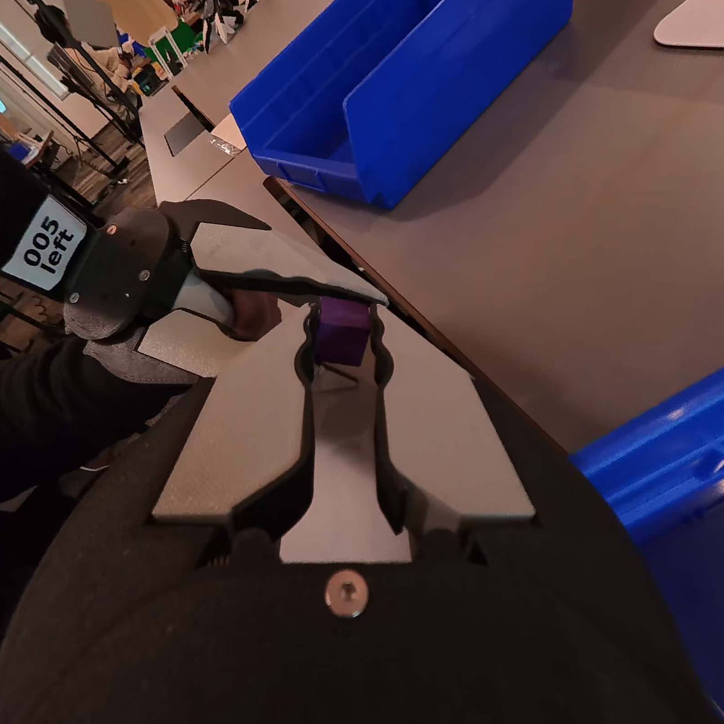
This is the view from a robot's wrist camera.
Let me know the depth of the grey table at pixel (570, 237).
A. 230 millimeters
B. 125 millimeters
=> A. 230 millimeters
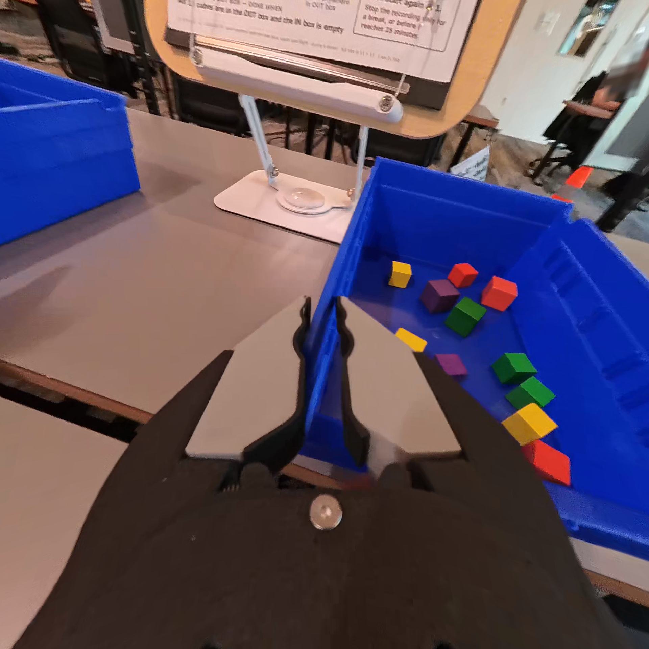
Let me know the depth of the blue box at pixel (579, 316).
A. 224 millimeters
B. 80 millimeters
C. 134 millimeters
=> A. 224 millimeters
